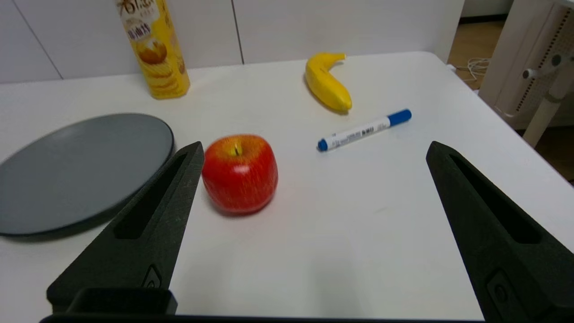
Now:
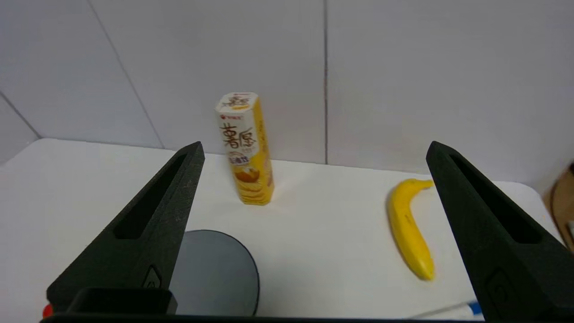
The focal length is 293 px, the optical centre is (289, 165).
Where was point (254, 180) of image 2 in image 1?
[162, 60]
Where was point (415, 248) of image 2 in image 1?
[330, 87]
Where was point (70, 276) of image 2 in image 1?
on the gripper
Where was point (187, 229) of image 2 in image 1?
[95, 127]
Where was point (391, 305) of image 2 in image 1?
[315, 136]
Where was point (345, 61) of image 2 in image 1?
out of view
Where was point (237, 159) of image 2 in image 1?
[138, 31]
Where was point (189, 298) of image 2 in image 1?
[98, 169]
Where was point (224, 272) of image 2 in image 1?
[138, 144]
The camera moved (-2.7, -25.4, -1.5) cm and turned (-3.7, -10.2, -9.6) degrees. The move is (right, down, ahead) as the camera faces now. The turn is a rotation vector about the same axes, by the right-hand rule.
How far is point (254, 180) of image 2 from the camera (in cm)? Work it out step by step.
Same point in image 1: (162, 60)
Lens distortion: small
Without the rotation = (162, 60) rotated by (3.7, 10.2, 9.6) degrees = (237, 29)
Disparity in y = 29 − 180 = -151 px
Pixels from centre = 29 − 165 = -136 px
Depth = (focal length × move down − pixels from centre × move ahead) ÷ disparity = (293 × (-25.4) − (-136) × (-1.5)) ÷ (-151) = (-7442.2 − 204) ÷ (-151) = -7646.2 ÷ (-151) = 50.6 cm
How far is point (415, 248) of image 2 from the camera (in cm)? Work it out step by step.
Same point in image 1: (330, 87)
Lens distortion: small
Without the rotation = (330, 87) rotated by (3.7, 10.2, 9.6) degrees = (402, 75)
Disparity in y = 75 − 248 = -173 px
Pixels from centre = 75 − 165 = -90 px
Depth = (focal length × move down − pixels from centre × move ahead) ÷ disparity = (293 × (-25.4) − (-90) × (-1.5)) ÷ (-173) = (-7442.2 − 135) ÷ (-173) = -7577.2 ÷ (-173) = 43.8 cm
